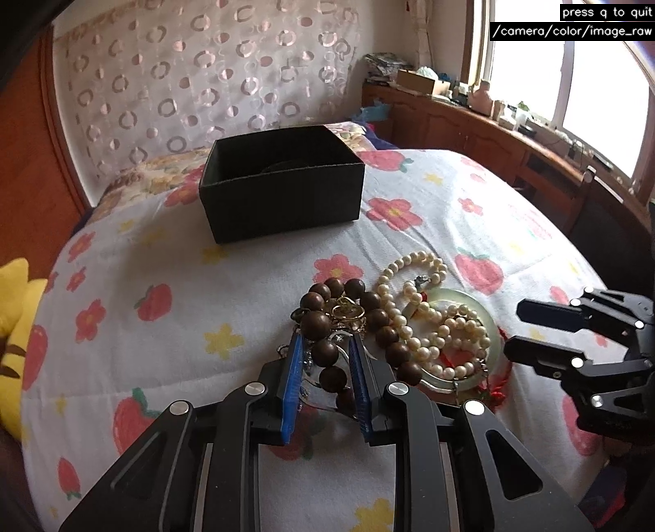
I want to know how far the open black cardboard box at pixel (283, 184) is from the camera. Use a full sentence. From the lens, the open black cardboard box at pixel (283, 184) is about 175 mm away.
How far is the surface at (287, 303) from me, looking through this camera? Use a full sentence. The range from the camera to the surface at (287, 303) is 165 mm.
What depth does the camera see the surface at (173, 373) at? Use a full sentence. Measured from the camera, the surface at (173, 373) is 127 mm away.
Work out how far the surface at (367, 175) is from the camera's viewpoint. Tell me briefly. The surface at (367, 175) sits 287 mm from the camera.
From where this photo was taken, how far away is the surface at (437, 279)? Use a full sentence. The distance from the camera to the surface at (437, 279) comes out to 176 mm.
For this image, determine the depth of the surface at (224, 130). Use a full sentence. In camera coordinates, the surface at (224, 130) has a depth of 1588 mm.
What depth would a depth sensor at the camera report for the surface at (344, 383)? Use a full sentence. The surface at (344, 383) has a depth from the camera of 116 mm.
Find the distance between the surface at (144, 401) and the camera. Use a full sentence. The distance between the lens and the surface at (144, 401) is 112 mm.
